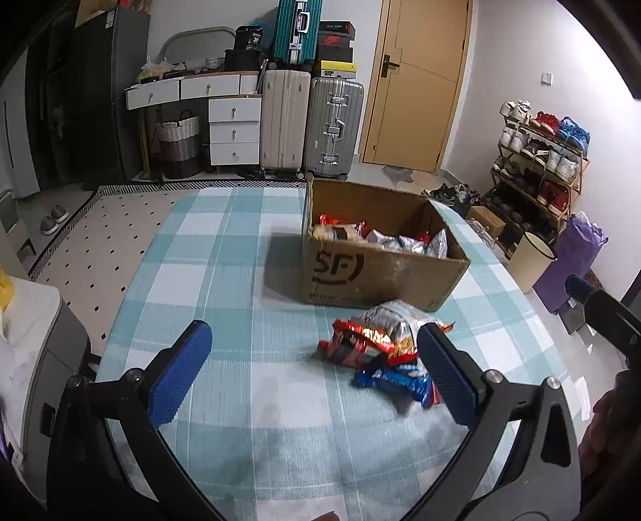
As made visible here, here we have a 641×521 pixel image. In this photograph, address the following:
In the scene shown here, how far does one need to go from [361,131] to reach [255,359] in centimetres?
210.4

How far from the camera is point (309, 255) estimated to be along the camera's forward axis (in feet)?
0.829

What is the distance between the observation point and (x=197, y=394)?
193 millimetres

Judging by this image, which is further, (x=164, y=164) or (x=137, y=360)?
(x=164, y=164)

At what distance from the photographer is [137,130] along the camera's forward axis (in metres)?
1.309

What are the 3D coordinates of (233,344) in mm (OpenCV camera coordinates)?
(-88, 101, 247)

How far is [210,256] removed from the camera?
1.143 ft

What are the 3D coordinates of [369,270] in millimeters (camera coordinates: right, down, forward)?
(60, 20, 261)

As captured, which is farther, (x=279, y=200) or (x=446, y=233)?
(x=279, y=200)

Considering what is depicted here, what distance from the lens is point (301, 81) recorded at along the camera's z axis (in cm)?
125.1

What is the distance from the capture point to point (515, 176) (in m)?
1.163

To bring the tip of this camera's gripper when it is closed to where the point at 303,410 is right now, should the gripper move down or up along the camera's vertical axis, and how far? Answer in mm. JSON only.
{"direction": "down", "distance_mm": 116}

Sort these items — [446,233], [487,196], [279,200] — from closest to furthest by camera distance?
[446,233] → [279,200] → [487,196]

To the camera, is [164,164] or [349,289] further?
[164,164]

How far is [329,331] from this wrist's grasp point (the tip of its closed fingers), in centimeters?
15.8

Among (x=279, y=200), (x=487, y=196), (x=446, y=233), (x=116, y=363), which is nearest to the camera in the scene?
(x=116, y=363)

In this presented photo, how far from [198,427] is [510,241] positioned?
1.767 metres

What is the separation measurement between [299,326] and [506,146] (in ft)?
5.677

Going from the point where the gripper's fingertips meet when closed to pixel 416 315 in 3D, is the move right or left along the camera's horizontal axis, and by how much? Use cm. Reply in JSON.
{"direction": "right", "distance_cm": 10.7}

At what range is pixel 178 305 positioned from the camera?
27.2 centimetres

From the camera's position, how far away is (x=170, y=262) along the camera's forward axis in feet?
1.067

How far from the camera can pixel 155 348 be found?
21.9 cm

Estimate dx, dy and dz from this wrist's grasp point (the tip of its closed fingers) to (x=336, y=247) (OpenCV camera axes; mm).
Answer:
(22, -39, 113)

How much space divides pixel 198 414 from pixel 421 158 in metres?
2.506

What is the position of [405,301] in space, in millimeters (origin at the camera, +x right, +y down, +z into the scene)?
(116, 63, 294)

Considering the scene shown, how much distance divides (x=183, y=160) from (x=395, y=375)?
175.3cm

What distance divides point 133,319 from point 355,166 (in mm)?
2038
